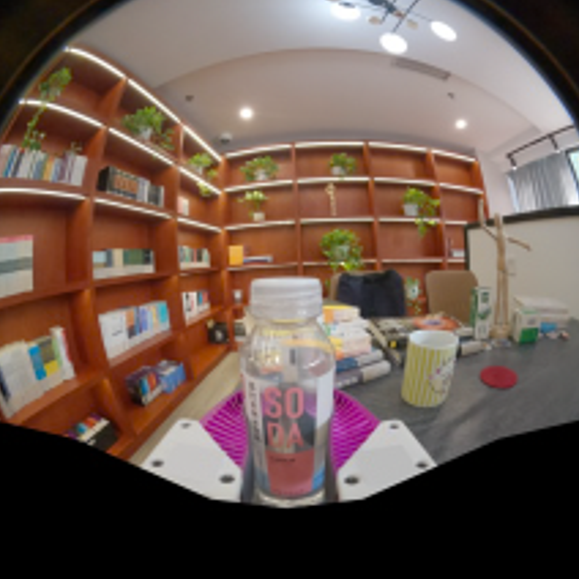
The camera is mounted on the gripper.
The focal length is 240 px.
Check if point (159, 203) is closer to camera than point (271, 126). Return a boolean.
True
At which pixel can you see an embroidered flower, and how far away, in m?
I'd need a view that shows the embroidered flower, and this one doesn't.
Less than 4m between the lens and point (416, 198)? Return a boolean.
True
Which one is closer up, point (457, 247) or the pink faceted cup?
No pink faceted cup in view, so I can't say.
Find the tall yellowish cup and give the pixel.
(430, 367)
